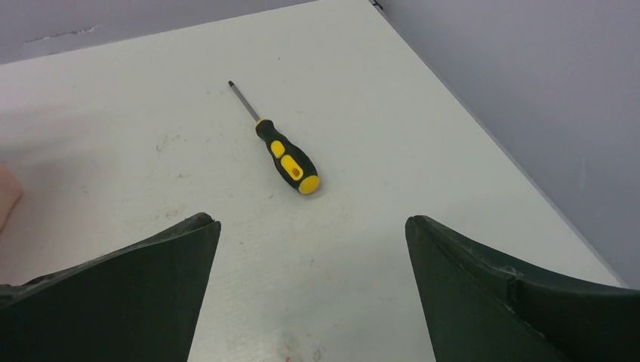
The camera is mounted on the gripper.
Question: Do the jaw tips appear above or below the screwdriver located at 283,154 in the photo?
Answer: below

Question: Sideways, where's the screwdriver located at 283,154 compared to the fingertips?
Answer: left by 28 mm

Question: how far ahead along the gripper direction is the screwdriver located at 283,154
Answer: approximately 131 mm

